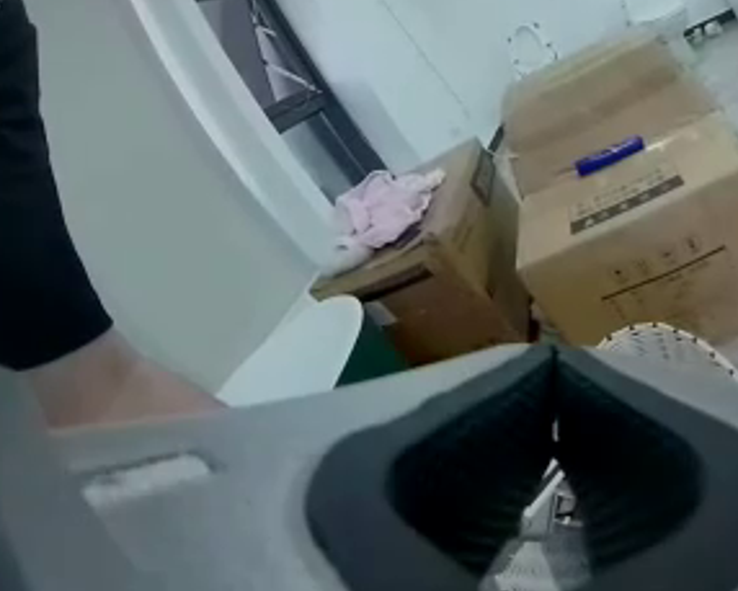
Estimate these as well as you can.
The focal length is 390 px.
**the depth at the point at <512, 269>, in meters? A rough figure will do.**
1.24 m

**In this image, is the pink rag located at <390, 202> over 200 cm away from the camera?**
No

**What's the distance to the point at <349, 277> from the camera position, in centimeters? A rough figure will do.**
121 cm

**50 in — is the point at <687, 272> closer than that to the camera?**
Yes

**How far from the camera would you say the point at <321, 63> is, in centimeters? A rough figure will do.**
210 cm

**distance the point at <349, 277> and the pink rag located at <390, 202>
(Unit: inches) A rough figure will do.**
10 in

